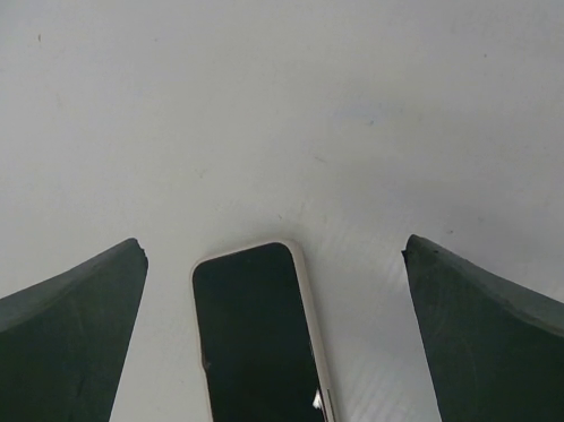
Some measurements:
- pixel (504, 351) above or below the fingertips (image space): Below.
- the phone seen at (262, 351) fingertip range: 12 cm.
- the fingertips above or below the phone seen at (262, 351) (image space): Above.
